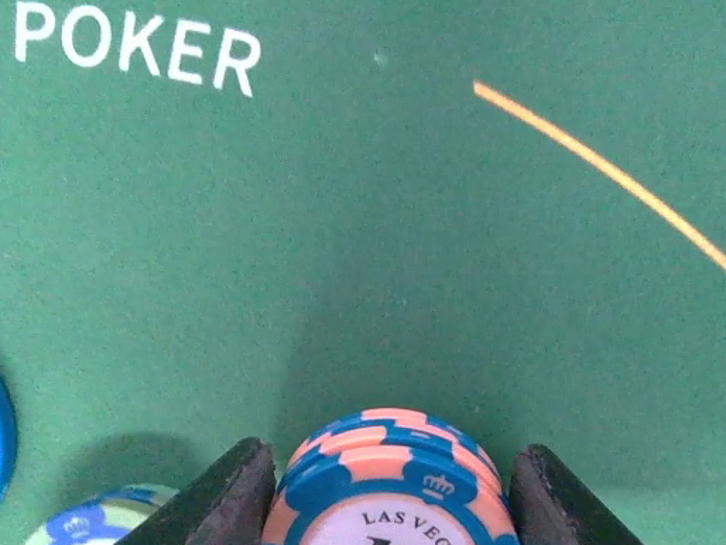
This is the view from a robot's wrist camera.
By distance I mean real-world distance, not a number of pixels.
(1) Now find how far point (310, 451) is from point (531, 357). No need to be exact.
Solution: That's roughly 0.04 meters.
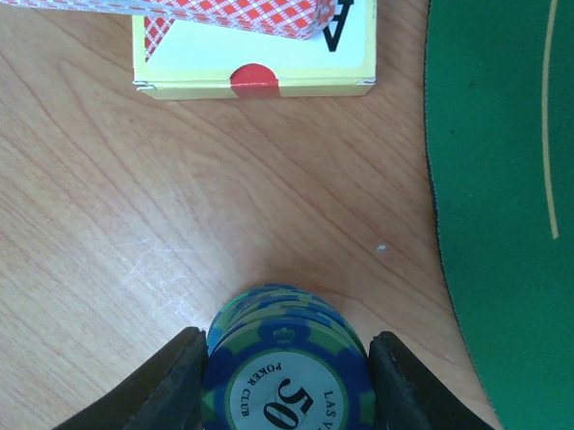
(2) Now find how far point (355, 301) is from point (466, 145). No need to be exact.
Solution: That's roughly 0.06 meters.
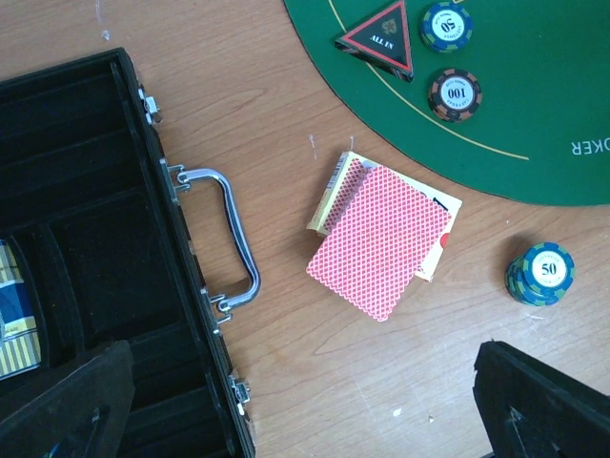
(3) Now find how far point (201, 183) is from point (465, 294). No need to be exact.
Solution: That's roughly 0.22 meters.
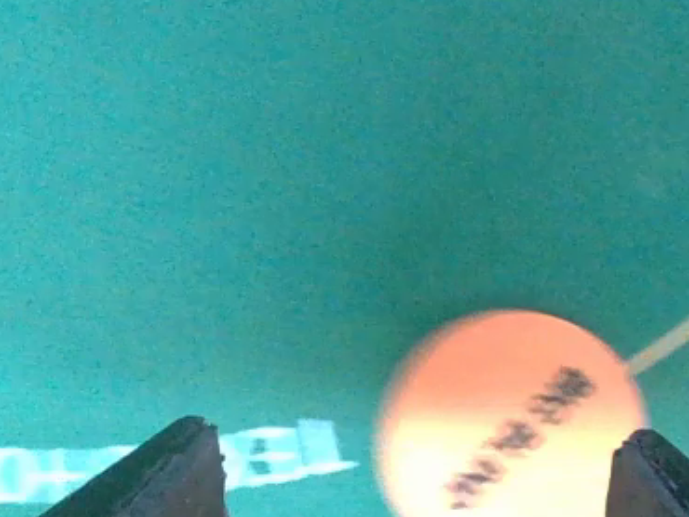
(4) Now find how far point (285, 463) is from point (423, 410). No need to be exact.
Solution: That's roughly 0.03 meters.
